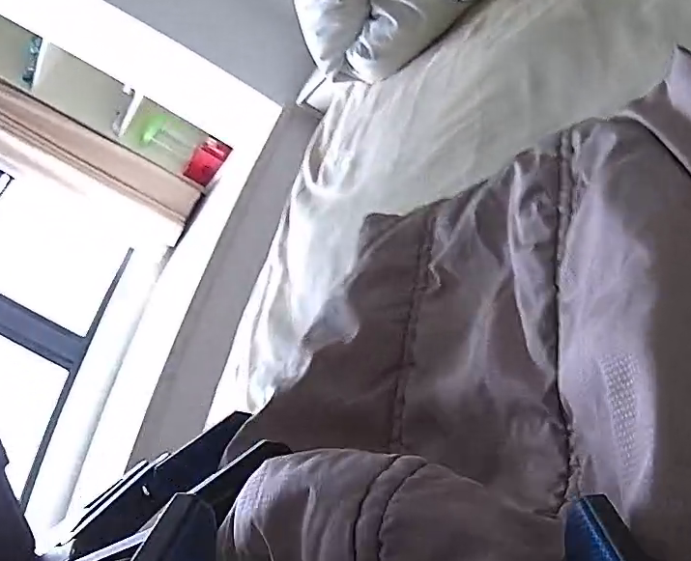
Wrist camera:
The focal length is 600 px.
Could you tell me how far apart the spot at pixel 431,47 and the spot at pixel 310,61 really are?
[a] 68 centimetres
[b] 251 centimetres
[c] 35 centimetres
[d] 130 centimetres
[d]
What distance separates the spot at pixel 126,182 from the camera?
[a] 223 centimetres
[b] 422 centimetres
[a]
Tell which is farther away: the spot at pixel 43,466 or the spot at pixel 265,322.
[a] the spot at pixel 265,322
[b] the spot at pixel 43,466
[b]
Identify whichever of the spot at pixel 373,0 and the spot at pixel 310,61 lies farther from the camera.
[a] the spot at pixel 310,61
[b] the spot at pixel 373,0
[a]
